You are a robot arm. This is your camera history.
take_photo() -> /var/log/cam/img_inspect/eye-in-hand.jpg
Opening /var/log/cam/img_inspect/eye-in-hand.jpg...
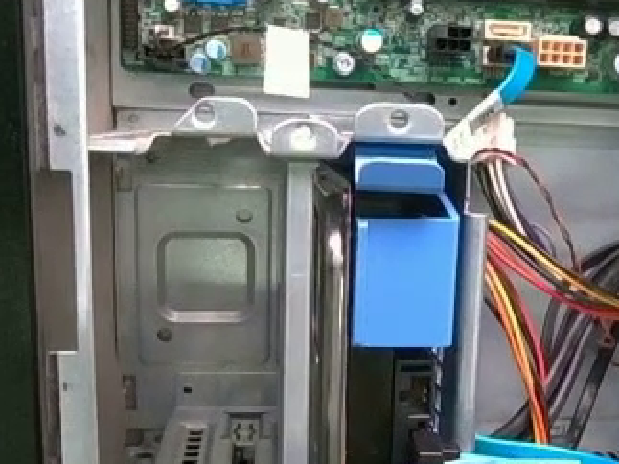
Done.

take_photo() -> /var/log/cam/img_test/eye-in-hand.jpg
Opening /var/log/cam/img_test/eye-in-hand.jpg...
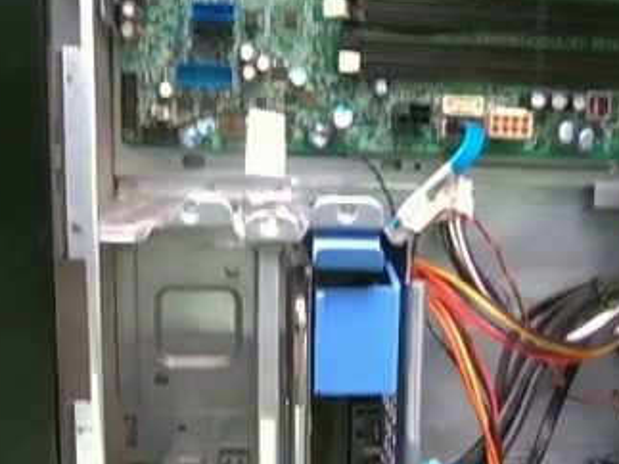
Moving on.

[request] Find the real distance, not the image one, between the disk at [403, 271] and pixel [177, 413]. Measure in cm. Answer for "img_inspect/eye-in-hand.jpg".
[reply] 18.7
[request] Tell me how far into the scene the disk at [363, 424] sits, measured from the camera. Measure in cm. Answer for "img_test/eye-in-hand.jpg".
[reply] 19.3
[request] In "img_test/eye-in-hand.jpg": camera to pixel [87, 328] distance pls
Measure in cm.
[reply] 17.2
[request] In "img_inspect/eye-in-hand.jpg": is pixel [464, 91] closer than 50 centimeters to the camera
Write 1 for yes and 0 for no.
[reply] 1
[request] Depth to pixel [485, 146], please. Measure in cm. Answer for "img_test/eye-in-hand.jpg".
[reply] 32.7
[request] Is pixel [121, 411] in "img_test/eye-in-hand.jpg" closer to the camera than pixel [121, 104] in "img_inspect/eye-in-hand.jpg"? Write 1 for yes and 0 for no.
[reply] 0
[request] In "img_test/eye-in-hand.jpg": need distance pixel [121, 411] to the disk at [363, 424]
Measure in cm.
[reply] 17.8
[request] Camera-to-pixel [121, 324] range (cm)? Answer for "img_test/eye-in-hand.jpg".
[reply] 33.9
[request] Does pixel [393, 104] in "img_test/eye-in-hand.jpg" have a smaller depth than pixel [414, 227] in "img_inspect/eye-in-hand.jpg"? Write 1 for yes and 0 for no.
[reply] 0
